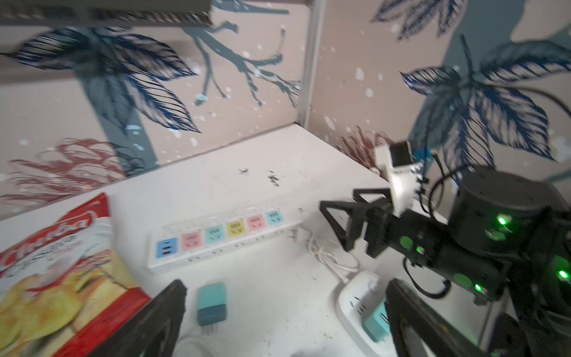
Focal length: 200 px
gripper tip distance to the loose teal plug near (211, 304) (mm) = 277
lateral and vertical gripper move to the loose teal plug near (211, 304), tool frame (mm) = left: 109 and down: 218
